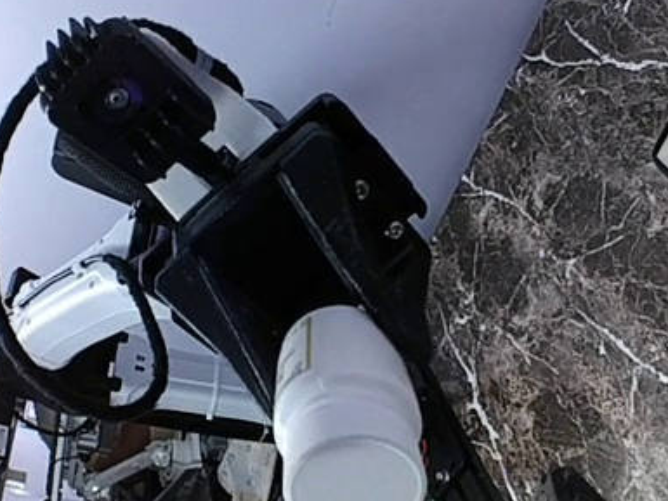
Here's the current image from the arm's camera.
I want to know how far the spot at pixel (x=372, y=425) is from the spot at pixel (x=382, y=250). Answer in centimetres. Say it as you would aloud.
ten centimetres

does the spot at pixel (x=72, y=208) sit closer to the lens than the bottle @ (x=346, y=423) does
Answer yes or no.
no

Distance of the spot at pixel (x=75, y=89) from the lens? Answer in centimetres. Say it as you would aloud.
fifteen centimetres

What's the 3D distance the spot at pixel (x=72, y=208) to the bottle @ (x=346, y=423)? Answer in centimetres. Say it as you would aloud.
sixty-four centimetres

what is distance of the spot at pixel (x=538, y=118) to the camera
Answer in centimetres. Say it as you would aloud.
fifty-eight centimetres

